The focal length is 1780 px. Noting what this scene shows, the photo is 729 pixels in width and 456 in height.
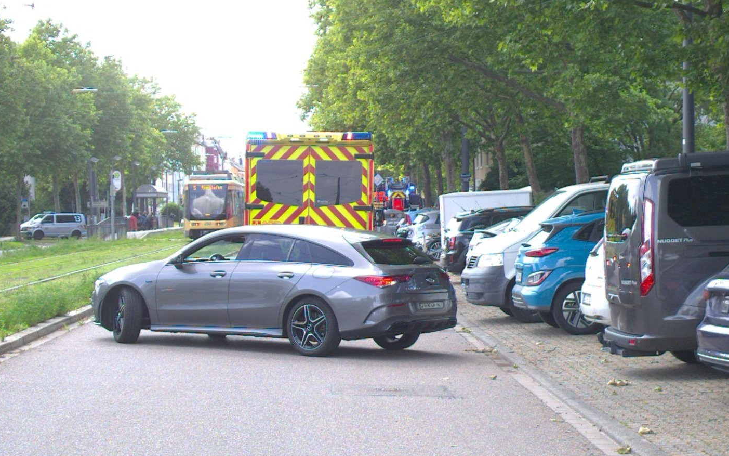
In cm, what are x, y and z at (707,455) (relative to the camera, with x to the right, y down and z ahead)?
(219, 144, 1131)

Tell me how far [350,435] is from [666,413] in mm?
2797

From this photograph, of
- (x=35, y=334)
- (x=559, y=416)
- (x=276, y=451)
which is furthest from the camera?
(x=35, y=334)

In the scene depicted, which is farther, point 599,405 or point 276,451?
point 599,405

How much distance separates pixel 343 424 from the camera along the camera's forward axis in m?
13.2

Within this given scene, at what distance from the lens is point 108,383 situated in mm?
15843

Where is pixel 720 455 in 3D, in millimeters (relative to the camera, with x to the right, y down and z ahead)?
(2258, 1434, 11248)

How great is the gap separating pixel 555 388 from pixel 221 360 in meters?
3.85

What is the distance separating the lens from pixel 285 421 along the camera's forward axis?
43.6 feet

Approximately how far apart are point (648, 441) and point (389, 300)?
7218 mm

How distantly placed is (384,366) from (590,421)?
16.5ft

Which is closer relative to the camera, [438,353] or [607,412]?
[607,412]

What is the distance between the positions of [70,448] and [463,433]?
2.89m

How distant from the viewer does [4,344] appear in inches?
755

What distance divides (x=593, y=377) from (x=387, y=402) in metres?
3.08

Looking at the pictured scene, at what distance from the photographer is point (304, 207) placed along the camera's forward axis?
29.7m

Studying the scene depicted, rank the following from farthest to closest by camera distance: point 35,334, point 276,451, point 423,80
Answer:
point 423,80 → point 35,334 → point 276,451

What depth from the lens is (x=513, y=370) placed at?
18265 millimetres

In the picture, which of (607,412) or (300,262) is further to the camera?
(300,262)

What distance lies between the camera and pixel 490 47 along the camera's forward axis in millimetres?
56236

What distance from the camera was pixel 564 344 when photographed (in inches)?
831

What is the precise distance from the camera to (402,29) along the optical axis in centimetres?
5776

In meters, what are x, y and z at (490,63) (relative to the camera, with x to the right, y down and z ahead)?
(4.23, -5.48, 59.73)
